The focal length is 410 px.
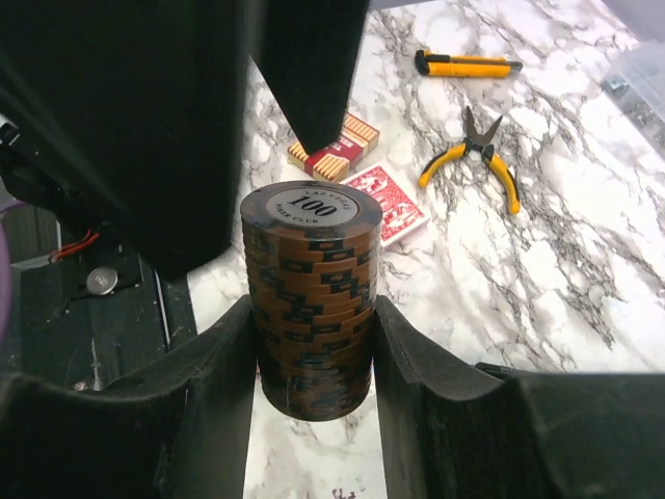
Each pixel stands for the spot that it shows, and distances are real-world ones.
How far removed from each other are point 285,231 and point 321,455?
0.30 m

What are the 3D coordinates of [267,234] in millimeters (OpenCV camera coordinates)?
(-17, -4, 100)

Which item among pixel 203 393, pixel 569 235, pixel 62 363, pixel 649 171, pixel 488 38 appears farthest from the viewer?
pixel 488 38

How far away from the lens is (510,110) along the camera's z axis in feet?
1.74

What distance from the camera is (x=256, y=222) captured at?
10.2 cm

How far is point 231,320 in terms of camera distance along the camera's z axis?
0.12 metres

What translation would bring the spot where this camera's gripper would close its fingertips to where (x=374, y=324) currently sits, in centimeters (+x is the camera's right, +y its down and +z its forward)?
(1.8, 0.3, -2.2)

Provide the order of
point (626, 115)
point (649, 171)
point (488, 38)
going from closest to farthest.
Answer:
point (649, 171) < point (626, 115) < point (488, 38)

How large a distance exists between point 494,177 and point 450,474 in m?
0.47

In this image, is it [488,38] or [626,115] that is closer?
[626,115]

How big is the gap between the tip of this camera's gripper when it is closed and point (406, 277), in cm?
28.2

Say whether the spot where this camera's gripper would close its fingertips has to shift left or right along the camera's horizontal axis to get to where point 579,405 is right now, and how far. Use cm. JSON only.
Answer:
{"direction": "right", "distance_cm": 2.6}

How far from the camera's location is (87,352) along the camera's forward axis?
372mm

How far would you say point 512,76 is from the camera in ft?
1.83

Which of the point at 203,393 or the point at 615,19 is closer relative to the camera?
the point at 203,393

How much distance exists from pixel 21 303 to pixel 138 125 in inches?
17.74

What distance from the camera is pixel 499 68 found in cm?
54.4

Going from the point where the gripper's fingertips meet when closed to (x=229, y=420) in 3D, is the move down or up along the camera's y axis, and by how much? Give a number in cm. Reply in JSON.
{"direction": "down", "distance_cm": 2.2}

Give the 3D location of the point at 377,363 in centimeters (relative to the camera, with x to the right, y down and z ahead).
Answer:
(1.3, 3.4, 12.7)

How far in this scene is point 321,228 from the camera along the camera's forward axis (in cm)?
10.2

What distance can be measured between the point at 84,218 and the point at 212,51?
43.6 centimetres

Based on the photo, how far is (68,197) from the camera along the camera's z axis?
36.5 centimetres

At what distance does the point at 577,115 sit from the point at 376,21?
31.3 cm

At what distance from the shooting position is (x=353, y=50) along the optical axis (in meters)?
0.12

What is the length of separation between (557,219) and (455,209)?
0.382 feet

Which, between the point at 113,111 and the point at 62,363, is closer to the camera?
the point at 113,111

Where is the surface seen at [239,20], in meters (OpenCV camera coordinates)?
(-0.010, -0.024, 0.041)
